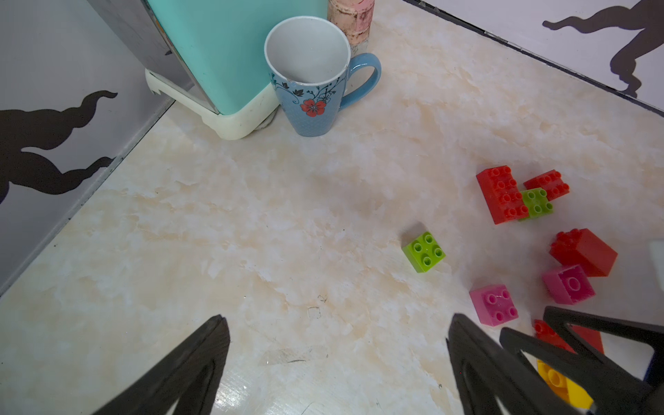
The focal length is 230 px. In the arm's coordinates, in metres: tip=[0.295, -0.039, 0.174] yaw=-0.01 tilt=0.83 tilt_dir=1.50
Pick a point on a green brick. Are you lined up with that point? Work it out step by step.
Green brick: at (423, 251)
Spot straight below the gripper: (324, 306)
Offset right in the picture ≈ 0.105 m
Offset up in the picture ≈ 0.052 m
Picture right, in the arm's axes = (cos(yaw), sin(yaw)) = (cos(-0.01), sin(-0.01)) = (1.000, -0.010)
Picture up, in the arm's axes = (-sin(yaw), cos(yaw)) = (0.010, 1.000)
Move = offset right × picture right + offset up × picture up = 0.105 × (1.000, -0.010) + 0.052 × (0.010, 1.000) = (0.106, 0.051) m
Target = tip + move = (0.295, -0.039) + (0.106, 0.051) = (0.401, 0.012) m
Length of the move = √(0.106² + 0.051²) = 0.118 m
Lined up (within 0.02 m)? 0.118 ≥ 0.02, so no
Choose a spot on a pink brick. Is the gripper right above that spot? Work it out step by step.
Pink brick: at (492, 298)
Spot straight below the gripper: (324, 306)
Offset right in the picture ≈ 0.174 m
Offset up in the picture ≈ 0.007 m
Picture right, in the arm's axes = (cos(yaw), sin(yaw)) = (cos(-0.01), sin(-0.01)) = (1.000, -0.010)
Picture up, in the arm's axes = (-sin(yaw), cos(yaw)) = (0.010, 1.000)
Move = offset right × picture right + offset up × picture up = 0.174 × (1.000, -0.010) + 0.007 × (0.010, 1.000) = (0.174, 0.005) m
Target = tip + move = (0.295, -0.039) + (0.174, 0.005) = (0.469, -0.034) m
Length of the move = √(0.174² + 0.005²) = 0.174 m
Lined up (within 0.02 m)? 0.174 ≥ 0.02, so no
